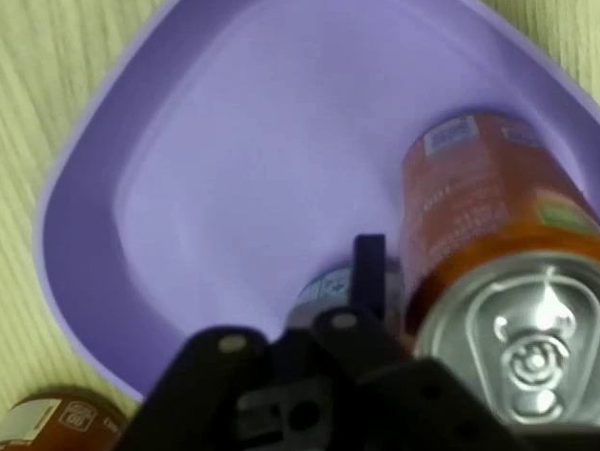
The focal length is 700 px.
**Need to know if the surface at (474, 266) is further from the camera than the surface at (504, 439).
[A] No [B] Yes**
B

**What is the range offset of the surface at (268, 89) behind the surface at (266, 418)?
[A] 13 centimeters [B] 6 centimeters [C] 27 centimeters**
A

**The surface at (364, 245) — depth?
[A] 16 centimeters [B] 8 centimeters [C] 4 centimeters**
A

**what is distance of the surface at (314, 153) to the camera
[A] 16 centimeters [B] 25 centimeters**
B

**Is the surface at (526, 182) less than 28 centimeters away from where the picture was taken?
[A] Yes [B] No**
A

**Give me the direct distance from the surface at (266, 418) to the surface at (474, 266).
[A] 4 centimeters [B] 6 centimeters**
B

